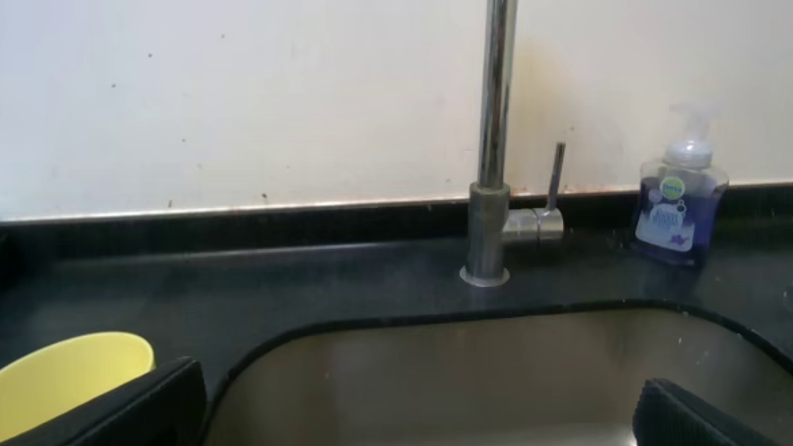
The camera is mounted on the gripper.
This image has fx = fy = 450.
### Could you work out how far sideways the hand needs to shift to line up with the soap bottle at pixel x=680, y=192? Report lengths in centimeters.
23.8 cm to the right, roughly.

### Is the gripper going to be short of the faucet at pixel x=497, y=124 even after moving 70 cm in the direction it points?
No

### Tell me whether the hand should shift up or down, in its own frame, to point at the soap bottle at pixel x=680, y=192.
The gripper should go down.

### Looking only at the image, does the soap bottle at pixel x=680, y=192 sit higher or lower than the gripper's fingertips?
In the image, the soap bottle at pixel x=680, y=192 appears higher than the gripper's fingertips.

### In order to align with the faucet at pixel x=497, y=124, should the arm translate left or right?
The answer is right.

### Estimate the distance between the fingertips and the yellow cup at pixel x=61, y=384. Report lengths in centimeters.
About 23.8 cm straight-line.

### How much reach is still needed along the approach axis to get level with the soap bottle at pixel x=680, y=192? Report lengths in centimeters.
That'd be 32.0 cm.

